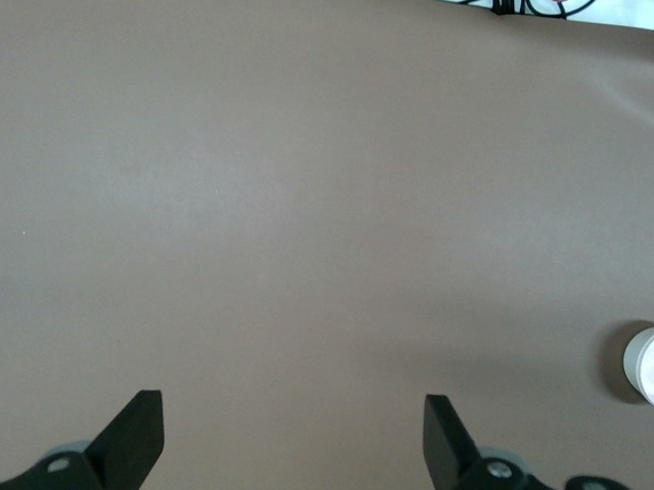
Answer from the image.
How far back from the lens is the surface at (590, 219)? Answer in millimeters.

Roughly 624 millimeters from the viewpoint.

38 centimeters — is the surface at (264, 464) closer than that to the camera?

Nope.

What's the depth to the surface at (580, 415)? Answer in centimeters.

62.4 centimeters.

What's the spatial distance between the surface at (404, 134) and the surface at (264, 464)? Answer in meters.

Roughly 0.510 meters in a straight line.

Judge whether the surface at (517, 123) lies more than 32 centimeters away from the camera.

Yep.

